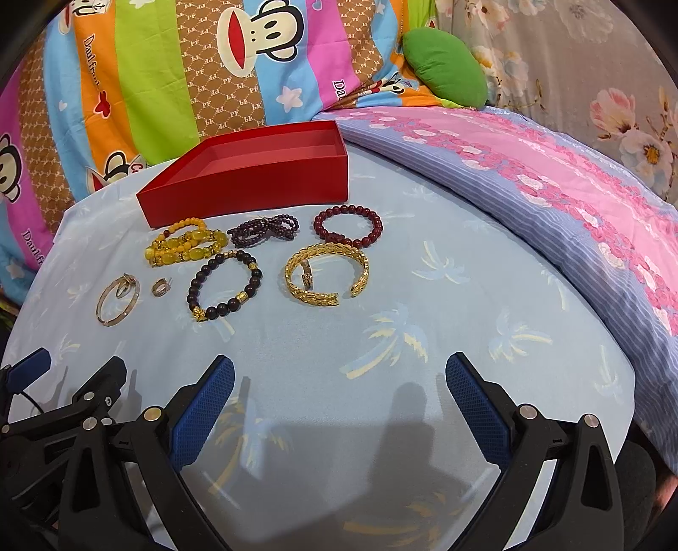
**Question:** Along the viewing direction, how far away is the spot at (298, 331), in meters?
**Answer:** The depth is 0.152 meters.

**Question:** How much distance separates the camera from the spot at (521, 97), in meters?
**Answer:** Roughly 0.607 meters.

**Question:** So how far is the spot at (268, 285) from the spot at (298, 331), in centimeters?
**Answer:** Just about 4.7 centimeters.

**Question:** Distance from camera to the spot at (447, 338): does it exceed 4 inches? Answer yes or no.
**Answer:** Yes.

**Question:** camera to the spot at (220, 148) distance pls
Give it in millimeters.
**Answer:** Its depth is about 398 millimeters.

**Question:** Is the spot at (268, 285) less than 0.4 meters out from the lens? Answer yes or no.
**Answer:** Yes.

